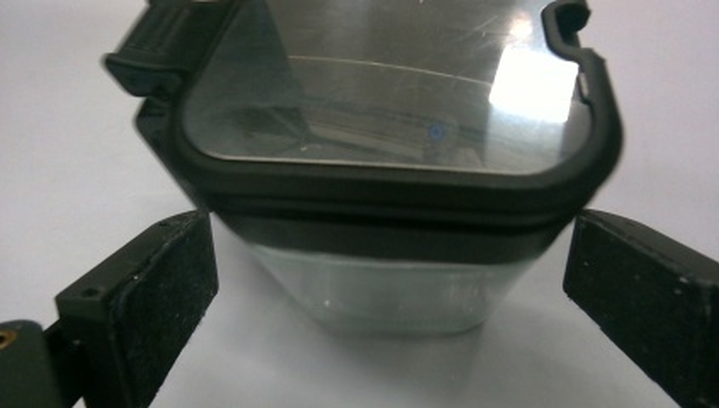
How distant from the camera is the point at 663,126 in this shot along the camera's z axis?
153mm

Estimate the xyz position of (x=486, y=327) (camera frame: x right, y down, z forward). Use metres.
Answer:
(0.042, 0.041, 0.122)

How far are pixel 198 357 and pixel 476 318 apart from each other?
0.096m

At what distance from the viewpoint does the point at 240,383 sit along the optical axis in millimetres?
121

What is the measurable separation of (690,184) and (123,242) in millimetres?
226

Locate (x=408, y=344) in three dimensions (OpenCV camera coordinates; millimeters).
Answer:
(16, 46, 122)

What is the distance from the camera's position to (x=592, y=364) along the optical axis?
11.2 centimetres

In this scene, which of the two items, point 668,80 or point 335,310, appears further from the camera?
point 668,80

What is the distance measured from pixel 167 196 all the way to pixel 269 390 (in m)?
0.096

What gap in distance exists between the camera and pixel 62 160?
0.600 feet

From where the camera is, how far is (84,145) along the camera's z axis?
0.187 meters

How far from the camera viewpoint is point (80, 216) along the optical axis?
16.4 cm

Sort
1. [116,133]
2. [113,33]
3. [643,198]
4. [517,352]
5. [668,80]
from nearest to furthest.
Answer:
1. [517,352]
2. [643,198]
3. [668,80]
4. [116,133]
5. [113,33]

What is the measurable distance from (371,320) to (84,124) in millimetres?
184

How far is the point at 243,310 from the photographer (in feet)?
0.439

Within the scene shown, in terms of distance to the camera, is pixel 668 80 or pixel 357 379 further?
pixel 668 80

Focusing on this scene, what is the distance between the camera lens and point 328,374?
0.120m

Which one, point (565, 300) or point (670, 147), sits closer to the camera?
point (565, 300)

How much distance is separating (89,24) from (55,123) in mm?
90

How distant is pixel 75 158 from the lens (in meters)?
0.182

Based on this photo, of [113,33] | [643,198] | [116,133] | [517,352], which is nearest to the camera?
[517,352]

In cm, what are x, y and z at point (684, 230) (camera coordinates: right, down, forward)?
(11.6, 0.9, 13.0)
